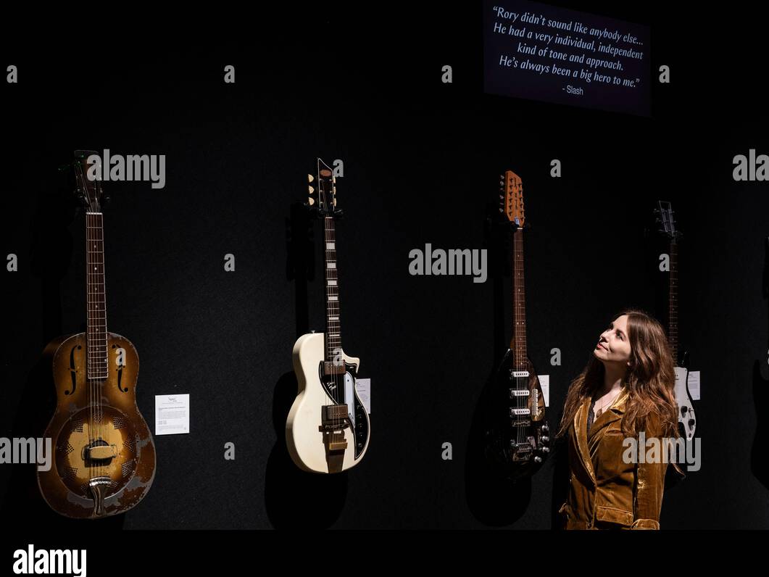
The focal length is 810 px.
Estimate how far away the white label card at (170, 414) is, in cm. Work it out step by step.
Edge pixels: (172, 394), (172, 435)
Physical span: about 15.1 cm
Span in pixels = 435 - 394 = 41 px
Distance = focal length * physical span / span in pixels = 810 * 15.1 / 41 = 298.3 cm
